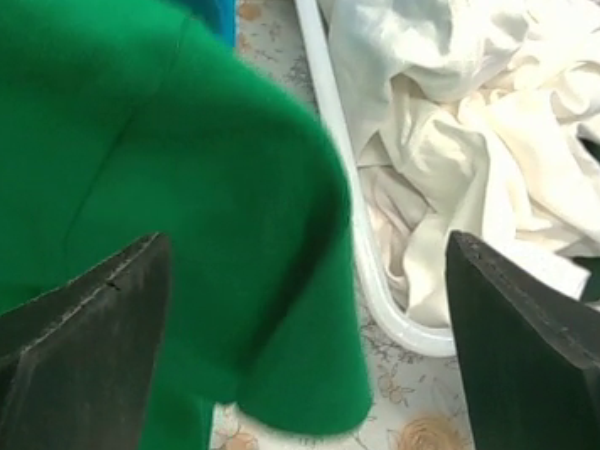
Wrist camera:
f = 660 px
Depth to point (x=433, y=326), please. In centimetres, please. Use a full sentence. The distance between the lens and point (x=433, y=326) is 35.7 centimetres.
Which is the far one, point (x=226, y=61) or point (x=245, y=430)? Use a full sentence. Of the two, point (x=226, y=61) and point (x=245, y=430), the farther is point (x=245, y=430).
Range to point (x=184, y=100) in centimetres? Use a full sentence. The photo places point (x=184, y=100) at a depth of 13.1 centimetres.
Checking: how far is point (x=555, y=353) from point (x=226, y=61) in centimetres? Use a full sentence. Taking depth into account, point (x=555, y=353) and point (x=226, y=61) are 7.8 centimetres apart.
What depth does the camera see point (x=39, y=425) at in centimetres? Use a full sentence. The z-distance from the camera to point (x=39, y=425) is 8.3 centimetres.
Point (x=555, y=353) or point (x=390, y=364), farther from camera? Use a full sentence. In terms of distance to the camera, between point (x=555, y=353) and point (x=390, y=364) the larger belongs to point (x=390, y=364).
